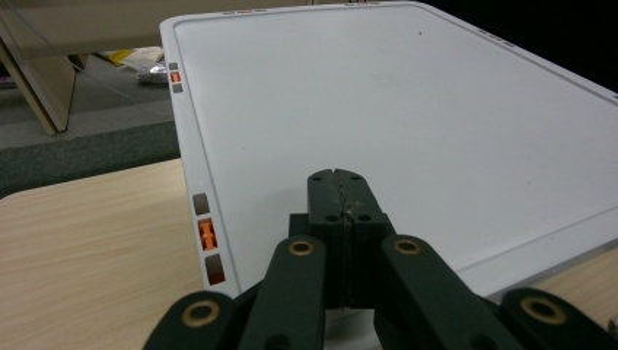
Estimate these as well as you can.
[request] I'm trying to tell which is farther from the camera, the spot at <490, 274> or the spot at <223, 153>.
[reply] spot at <223, 153>
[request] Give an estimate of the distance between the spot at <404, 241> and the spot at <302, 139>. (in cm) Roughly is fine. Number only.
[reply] 7
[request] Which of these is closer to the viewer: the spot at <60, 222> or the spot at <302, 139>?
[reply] spot at <302, 139>
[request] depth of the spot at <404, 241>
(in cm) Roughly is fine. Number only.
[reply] 7
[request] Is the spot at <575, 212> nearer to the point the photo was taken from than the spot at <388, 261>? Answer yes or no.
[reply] No.
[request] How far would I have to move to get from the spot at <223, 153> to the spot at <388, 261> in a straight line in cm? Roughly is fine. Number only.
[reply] 8
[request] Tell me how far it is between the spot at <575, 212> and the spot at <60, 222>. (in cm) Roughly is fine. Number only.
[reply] 38
